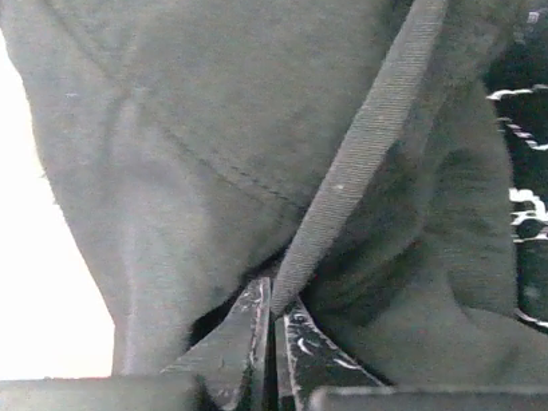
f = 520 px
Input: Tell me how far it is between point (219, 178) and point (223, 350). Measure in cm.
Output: ~6.0 cm
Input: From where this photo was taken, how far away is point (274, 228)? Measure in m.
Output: ~0.145 m
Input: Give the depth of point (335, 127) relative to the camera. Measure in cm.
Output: ~13.9 cm
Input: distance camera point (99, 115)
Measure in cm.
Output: ~16.2 cm
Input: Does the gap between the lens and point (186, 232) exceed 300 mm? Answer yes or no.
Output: No
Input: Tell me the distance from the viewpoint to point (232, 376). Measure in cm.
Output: ~8.3 cm
